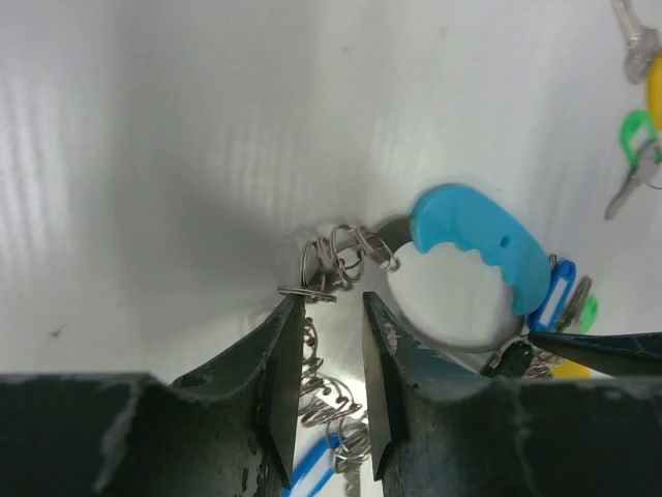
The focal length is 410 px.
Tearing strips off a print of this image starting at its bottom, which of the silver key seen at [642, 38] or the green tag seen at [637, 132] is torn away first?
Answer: the green tag
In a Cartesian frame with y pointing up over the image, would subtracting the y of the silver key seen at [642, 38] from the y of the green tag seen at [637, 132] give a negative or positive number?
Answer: negative
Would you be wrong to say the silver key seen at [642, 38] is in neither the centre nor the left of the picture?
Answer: no
